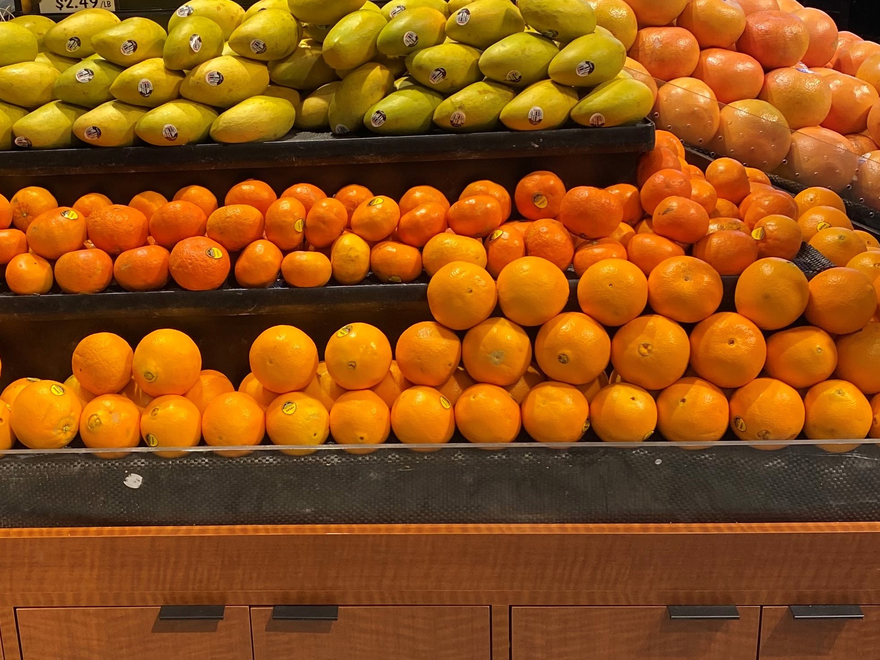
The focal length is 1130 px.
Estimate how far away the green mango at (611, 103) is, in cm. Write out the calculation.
Opposite edges: (579, 125), (647, 86)
True span ≈ 12.1 cm
Apparent span = √((647 − 579)² + (125 − 86)²) = 78 px
Depth = focal length × true span / apparent span = 1130 × 12.1 / 78 = 175.3 cm
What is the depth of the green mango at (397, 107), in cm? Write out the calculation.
Opposite edges: (366, 111), (436, 108)
True span ≈ 11.2 cm
Apparent span = √((436 − 366)² + (111 − 108)²) = 70 px
Depth = focal length × true span / apparent span = 1130 × 11.2 / 70 = 180.8 cm
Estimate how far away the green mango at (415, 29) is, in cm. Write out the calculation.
Opposite edges: (376, 44), (445, 17)
True span ≈ 11.9 cm
Apparent span = √((445 − 376)² + (44 − 17)²) = 74 px
Depth = focal length × true span / apparent span = 1130 × 11.9 / 74 = 181.7 cm
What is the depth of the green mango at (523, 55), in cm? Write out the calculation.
Opposite edges: (478, 58), (552, 58)
True span ≈ 11.7 cm
Apparent span = 552 − 478 = 74 px
Depth = focal length × true span / apparent span = 1130 × 11.7 / 74 = 178.7 cm
